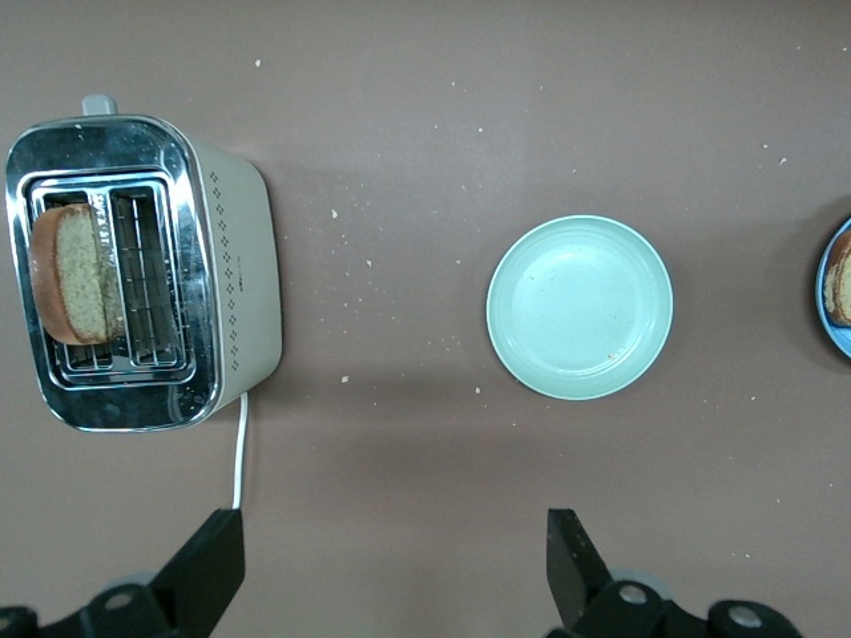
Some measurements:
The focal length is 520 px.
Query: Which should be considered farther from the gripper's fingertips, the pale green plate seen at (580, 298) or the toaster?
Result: pale green plate
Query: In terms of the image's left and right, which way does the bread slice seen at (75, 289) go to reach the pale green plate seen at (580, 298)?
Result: right
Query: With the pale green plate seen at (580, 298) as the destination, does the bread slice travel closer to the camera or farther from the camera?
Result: farther
